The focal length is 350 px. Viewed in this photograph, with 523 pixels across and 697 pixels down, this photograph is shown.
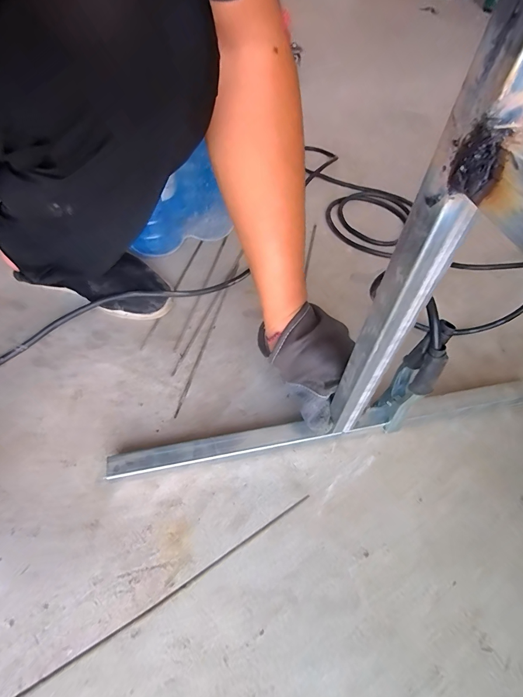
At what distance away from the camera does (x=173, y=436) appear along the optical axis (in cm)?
42.0

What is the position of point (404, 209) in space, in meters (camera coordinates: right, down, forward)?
(0.294, -0.285, 0.713)

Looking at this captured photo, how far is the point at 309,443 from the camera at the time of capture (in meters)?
0.424

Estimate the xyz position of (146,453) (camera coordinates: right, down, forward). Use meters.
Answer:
(-0.128, 0.116, 0.384)

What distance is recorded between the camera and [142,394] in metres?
0.452

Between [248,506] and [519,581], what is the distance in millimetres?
285

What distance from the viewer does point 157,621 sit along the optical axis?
318mm

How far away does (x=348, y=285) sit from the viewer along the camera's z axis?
59.3 cm

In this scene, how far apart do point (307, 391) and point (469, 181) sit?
261mm

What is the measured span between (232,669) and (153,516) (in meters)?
0.150

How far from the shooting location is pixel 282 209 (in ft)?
1.071

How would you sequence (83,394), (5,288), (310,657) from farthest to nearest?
(5,288) → (83,394) → (310,657)

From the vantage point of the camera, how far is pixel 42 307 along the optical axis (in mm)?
530

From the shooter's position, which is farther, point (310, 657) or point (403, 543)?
point (403, 543)

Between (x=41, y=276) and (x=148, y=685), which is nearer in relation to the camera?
(x=148, y=685)

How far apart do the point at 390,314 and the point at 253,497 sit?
257 millimetres

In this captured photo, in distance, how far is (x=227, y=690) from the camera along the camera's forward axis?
0.967 ft

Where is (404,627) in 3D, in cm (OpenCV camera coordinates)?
(13.4, 26.2, 32.5)

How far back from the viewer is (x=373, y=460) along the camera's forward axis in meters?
0.417

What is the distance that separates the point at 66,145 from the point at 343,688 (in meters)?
0.473

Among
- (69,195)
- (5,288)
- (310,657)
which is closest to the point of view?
(69,195)

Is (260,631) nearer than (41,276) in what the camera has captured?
Yes

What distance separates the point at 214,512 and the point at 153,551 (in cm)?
7.0
